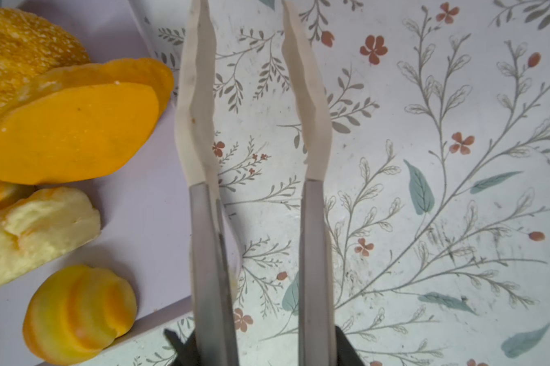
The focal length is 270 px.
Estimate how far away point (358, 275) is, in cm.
19.3
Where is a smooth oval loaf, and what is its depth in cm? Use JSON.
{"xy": [49, 223], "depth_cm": 18.6}
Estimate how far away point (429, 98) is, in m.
0.175
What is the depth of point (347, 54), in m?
0.184
